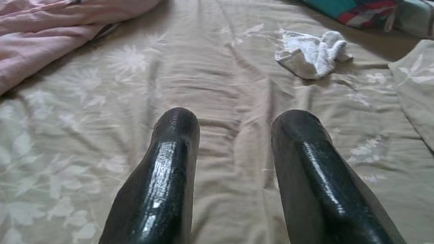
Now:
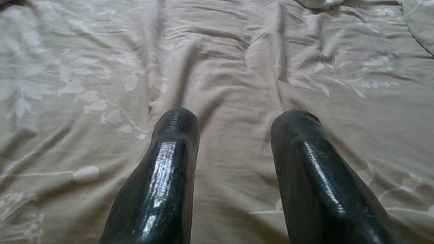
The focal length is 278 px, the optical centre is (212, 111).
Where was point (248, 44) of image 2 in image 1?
[237, 131]
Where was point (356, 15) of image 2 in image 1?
[346, 84]
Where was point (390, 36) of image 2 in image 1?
[379, 110]
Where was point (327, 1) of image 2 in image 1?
[318, 73]
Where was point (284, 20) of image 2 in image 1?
[274, 101]
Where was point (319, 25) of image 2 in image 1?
[309, 101]
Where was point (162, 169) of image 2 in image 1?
on the gripper
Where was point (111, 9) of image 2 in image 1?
[101, 96]
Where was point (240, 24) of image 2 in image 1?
[230, 105]
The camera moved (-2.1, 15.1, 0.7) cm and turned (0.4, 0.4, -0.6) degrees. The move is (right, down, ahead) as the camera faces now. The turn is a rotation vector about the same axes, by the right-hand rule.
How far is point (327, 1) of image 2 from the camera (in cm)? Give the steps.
Match in image 1: (318, 73)
Lens distortion: small
With the camera's turn undone = (318, 73) rotated by (-0.4, -0.4, 0.6) degrees = (316, 76)
Disparity in y = 76 - 1 = 75 px
Pixels from centre = 76 - 111 = -35 px
Depth = (focal length × move down - pixels from centre × move ahead) / disparity = (278 × 15.1 - (-35) × 0.7) / 75 = (4197.8 - (-24.5)) / 75 = 4222.3 / 75 = 56.3 cm
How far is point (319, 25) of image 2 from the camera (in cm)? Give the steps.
Match in image 1: (309, 101)
Lens distortion: small
With the camera's turn undone = (309, 101) rotated by (-0.4, -0.4, 0.6) degrees = (307, 104)
Disparity in y = 104 - 25 = 79 px
Pixels from centre = 104 - 111 = -7 px
Depth = (focal length × move down - pixels from centre × move ahead) / disparity = (278 × 15.1 - (-7) × 0.7) / 79 = (4197.8 - (-4.9)) / 79 = 4202.7 / 79 = 53.2 cm
